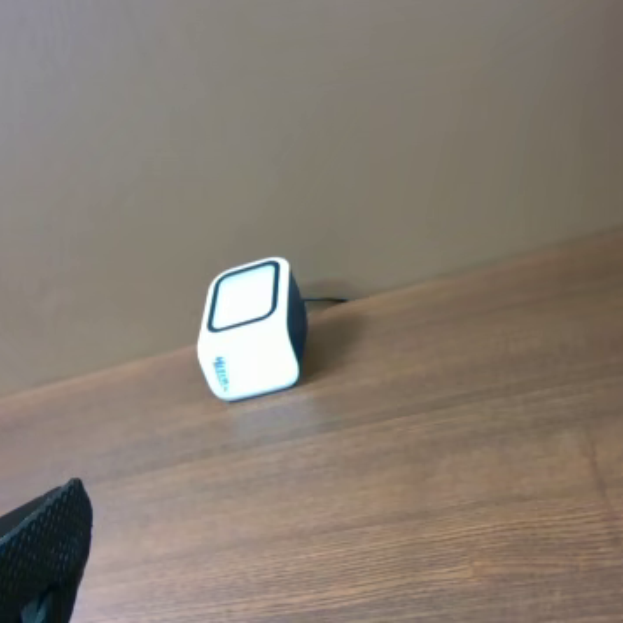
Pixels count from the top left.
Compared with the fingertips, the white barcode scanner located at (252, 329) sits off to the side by 10.1 cm left.
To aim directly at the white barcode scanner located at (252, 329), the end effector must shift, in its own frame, down.
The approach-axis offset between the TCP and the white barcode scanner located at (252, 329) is 37.7 cm.
